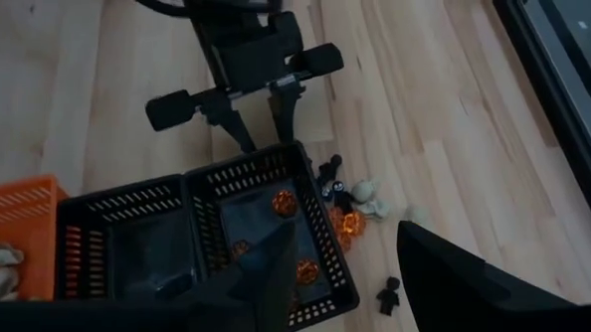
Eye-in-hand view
How far off is the orange basket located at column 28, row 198 from the hand's fingertips, in m? Number only.

0.335

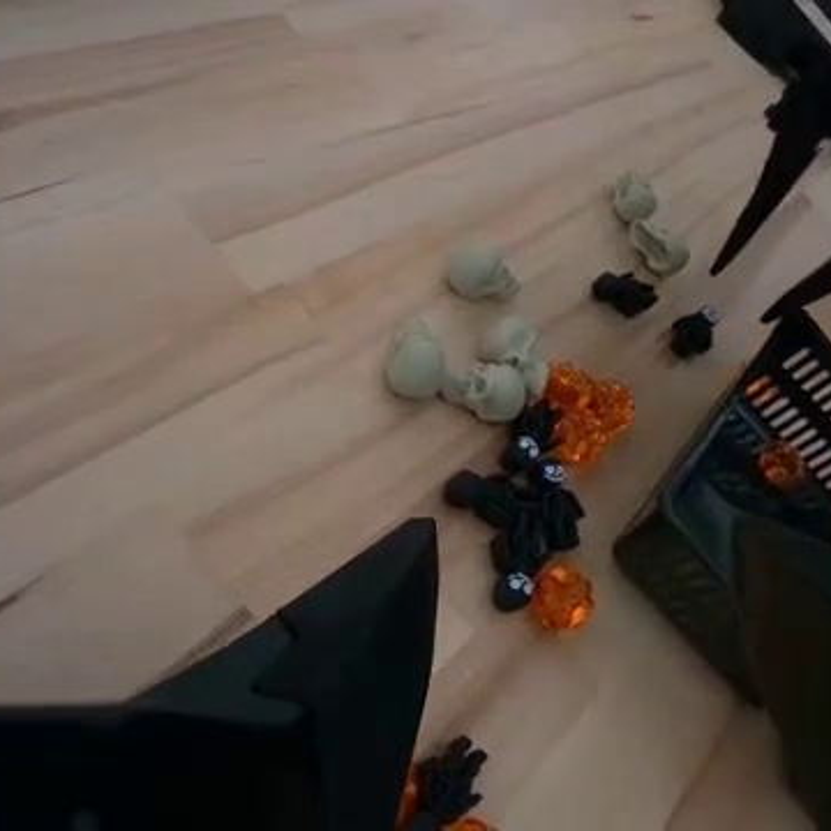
How far off is the Halloween decoration located at column 659, row 245 from the hand's fingertips, in m? Number only.

0.304

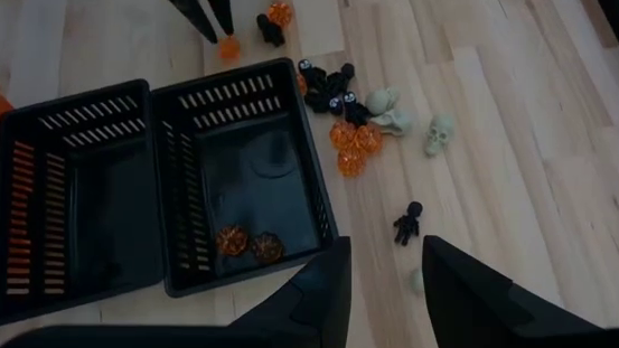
How far off is the skull located at column 440, row 132 from the hand's fingertips, in m? Number only.

0.213

